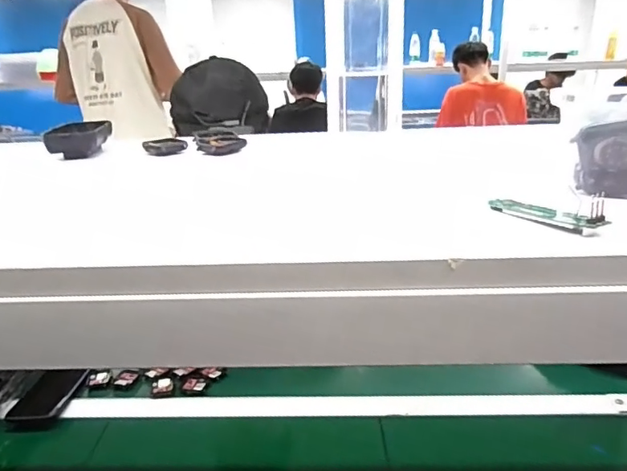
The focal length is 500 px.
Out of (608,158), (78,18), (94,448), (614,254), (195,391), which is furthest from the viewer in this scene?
(78,18)

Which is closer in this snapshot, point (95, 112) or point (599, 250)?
point (599, 250)

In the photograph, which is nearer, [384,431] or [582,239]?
[582,239]

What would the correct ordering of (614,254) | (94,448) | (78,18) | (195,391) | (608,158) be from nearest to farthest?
(614,254) → (608,158) → (94,448) → (195,391) → (78,18)

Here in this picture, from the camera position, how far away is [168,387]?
0.819 metres

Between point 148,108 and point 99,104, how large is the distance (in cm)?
18.6

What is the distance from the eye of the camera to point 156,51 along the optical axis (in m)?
1.999

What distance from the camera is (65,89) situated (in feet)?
6.592

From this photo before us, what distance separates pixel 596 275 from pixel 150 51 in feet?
6.697

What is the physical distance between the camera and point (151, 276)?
0.805 ft

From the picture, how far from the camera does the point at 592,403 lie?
762mm

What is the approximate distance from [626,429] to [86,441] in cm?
79.2

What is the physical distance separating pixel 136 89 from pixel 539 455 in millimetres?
1853

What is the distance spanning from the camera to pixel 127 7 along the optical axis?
1.922m

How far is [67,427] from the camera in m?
0.738

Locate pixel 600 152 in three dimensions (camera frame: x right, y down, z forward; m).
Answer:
(0.172, -0.050, 0.301)

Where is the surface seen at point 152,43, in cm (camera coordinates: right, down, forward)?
(-63.5, -75.6, 197.5)

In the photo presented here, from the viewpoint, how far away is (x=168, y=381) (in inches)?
32.63

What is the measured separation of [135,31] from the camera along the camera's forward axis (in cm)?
191.1

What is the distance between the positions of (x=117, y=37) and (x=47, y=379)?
150.2 cm

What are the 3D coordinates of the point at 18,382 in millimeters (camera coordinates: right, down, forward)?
(-467, 233, 794)

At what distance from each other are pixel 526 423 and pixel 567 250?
61.1cm

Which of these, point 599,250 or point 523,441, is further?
point 523,441
